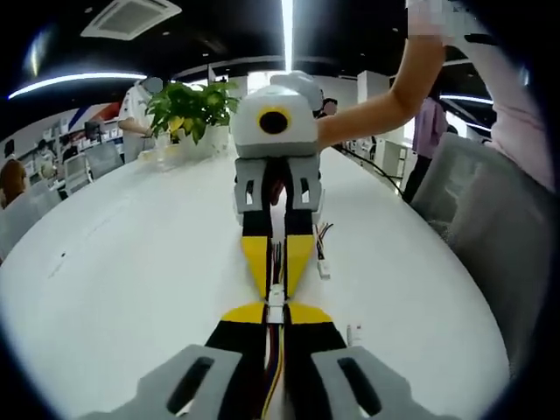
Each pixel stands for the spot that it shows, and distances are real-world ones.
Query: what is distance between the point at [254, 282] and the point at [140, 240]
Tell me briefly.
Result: Somewhere around 17.1 centimetres.
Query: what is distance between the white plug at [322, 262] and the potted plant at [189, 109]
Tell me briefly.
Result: Somewhere around 60.5 centimetres.
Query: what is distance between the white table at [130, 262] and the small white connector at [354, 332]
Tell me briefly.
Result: Somewhere around 23.2 centimetres.
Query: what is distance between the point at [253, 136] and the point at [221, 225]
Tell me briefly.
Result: Somewhere around 12.5 centimetres.
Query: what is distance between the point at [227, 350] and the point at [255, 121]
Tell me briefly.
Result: Somewhere around 15.6 centimetres.
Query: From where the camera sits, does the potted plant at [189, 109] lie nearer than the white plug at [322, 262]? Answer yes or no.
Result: No.
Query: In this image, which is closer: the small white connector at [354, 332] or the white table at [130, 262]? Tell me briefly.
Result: Closer: the small white connector
